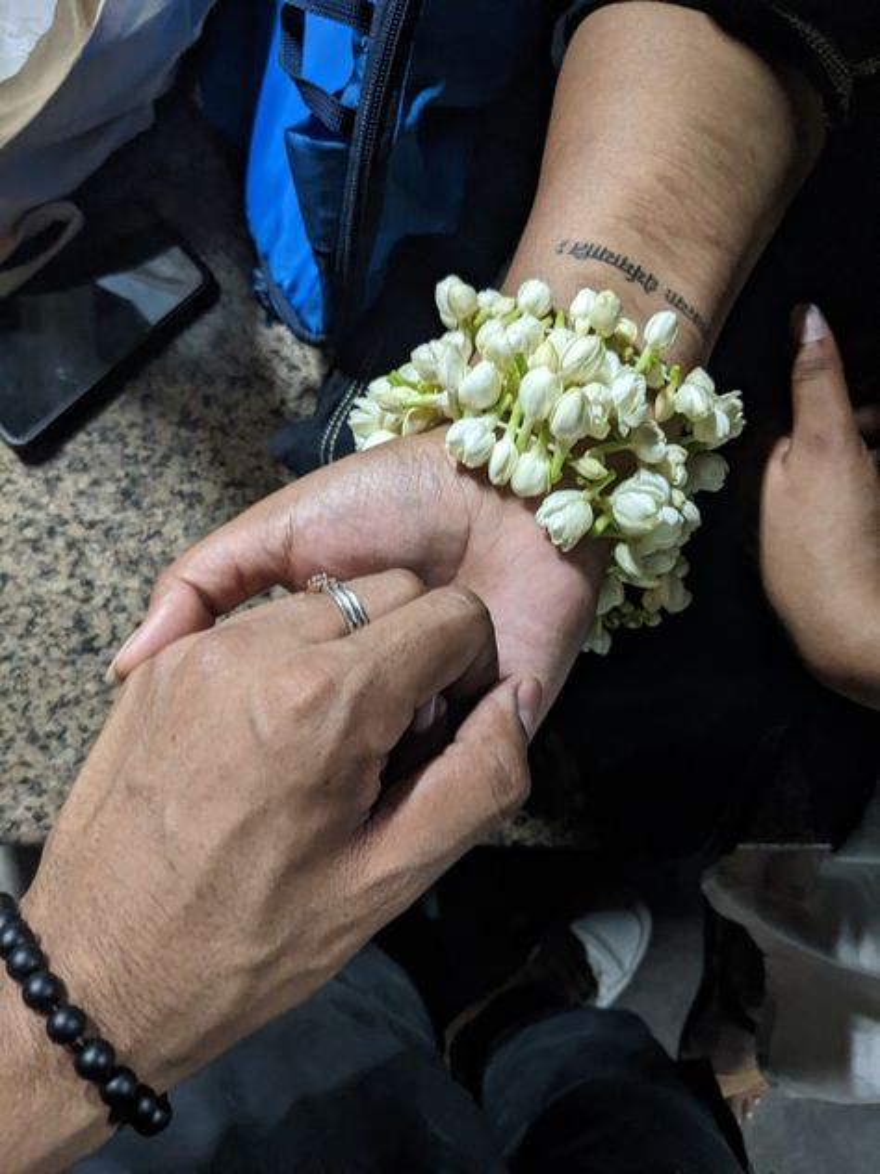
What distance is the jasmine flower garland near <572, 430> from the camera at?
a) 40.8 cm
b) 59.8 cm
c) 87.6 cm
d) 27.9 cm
a
